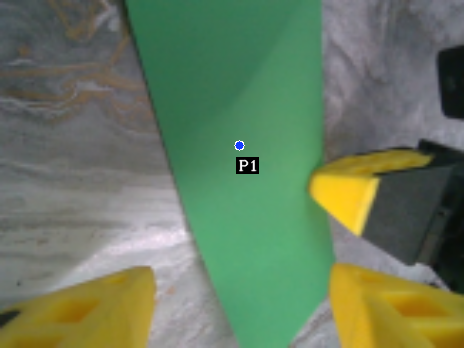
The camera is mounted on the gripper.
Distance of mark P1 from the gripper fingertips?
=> 6.6 centimetres.
